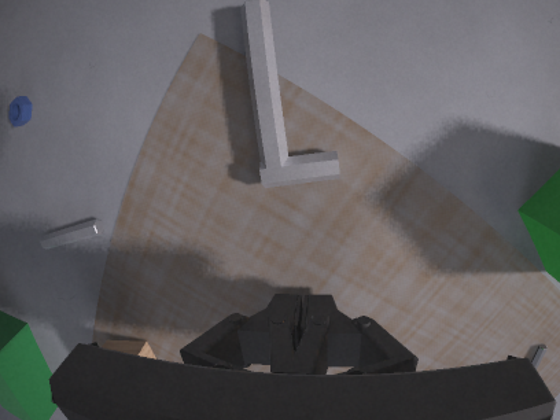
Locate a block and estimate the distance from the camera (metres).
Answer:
(17, 363), 0.141 metres

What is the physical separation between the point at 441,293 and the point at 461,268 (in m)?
0.014

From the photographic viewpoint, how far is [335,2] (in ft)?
0.293

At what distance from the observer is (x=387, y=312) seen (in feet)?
0.401

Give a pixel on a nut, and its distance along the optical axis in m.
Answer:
(24, 111), 0.108 m

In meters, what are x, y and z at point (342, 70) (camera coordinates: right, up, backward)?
(0.020, 0.048, -0.097)

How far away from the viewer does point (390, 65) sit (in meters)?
0.094

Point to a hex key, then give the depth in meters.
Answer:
[271,110], 0.095 meters

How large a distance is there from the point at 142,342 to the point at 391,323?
12.7 centimetres

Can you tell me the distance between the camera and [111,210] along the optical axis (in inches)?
4.84

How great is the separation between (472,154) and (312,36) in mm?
73

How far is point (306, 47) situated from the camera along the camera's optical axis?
0.096m

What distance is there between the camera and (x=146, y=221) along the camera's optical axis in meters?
0.122

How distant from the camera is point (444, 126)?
9.7 centimetres

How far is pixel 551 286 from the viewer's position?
10.9 centimetres

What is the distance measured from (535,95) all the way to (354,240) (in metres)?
0.098

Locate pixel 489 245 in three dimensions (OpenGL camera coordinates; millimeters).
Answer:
(88, -14, -107)
